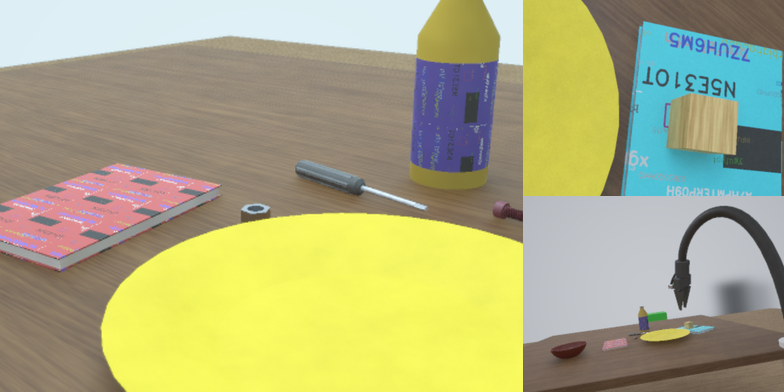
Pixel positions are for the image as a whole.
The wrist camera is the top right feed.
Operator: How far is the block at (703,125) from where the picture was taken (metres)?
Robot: Roughly 0.229 m
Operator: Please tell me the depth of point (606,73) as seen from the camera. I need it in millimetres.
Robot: Roughly 241 mm
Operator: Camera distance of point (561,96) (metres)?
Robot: Roughly 0.241 m
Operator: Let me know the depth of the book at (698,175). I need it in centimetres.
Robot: Roughly 26.3 cm
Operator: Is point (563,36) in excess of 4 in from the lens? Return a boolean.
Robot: True
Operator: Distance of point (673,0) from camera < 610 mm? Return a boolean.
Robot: True
